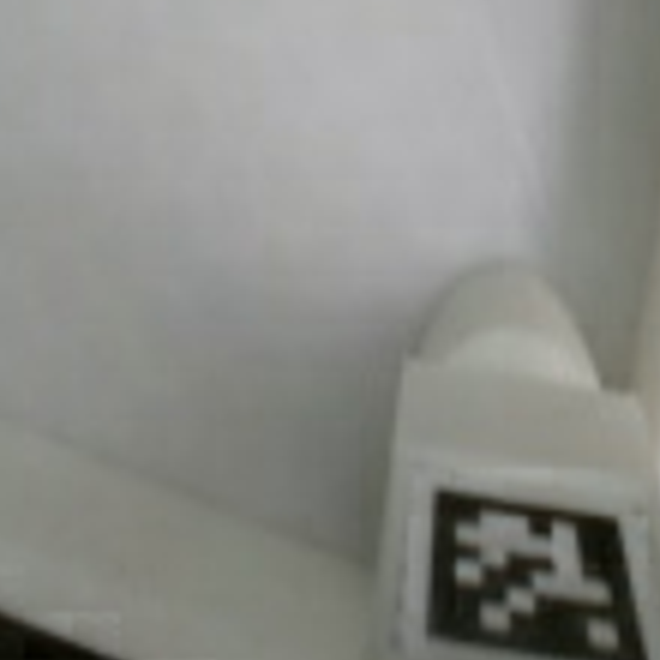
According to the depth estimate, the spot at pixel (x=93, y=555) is 147 mm from the camera.
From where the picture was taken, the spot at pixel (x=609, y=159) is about 146 mm away.
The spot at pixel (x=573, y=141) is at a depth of 147 mm.
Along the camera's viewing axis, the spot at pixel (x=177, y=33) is 156 mm out.
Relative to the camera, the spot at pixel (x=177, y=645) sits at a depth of 141 mm.
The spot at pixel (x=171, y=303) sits 162 mm from the camera.
